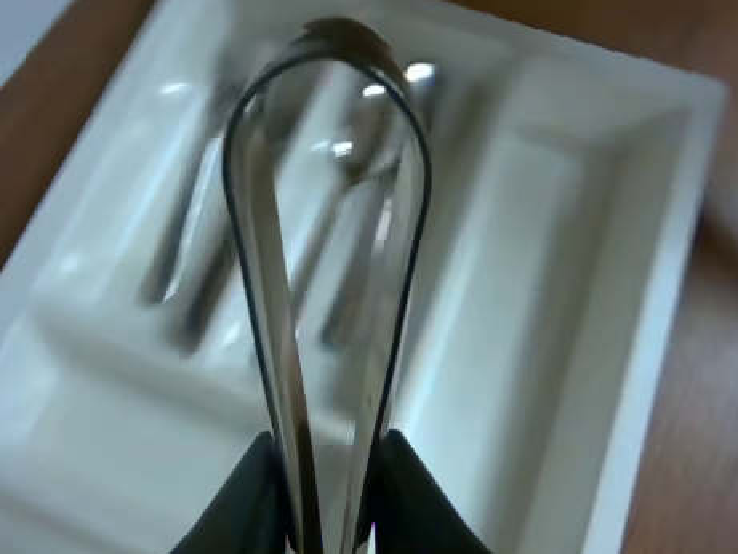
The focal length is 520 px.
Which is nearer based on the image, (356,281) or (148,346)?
(148,346)

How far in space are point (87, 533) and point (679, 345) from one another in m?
0.35

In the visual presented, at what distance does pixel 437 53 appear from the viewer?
1.077 ft

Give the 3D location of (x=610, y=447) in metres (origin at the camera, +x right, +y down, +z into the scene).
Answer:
(0.113, 0.080, 0.251)

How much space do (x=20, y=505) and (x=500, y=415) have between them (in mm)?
269

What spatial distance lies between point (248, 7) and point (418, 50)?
11.9cm

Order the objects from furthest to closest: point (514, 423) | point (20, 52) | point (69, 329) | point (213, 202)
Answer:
1. point (20, 52)
2. point (213, 202)
3. point (514, 423)
4. point (69, 329)

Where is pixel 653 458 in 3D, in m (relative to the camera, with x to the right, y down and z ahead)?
(0.157, 0.101, 0.297)

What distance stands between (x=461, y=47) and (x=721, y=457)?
0.28 m

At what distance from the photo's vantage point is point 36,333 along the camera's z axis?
264mm

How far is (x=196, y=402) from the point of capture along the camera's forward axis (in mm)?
279

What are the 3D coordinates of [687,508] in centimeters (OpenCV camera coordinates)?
(17.2, 12.5, 29.1)

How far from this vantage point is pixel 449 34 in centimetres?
31.8

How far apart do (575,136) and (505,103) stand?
0.05 metres

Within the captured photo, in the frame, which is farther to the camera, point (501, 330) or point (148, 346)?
point (501, 330)

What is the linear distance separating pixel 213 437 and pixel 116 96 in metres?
0.20

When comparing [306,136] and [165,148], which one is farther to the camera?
[165,148]

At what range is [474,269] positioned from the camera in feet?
1.05

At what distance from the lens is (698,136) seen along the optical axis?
0.29 m

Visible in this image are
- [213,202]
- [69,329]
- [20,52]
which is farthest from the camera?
[20,52]

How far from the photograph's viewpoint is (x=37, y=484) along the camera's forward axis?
27.0cm

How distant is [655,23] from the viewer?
375 mm

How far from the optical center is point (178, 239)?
315 millimetres
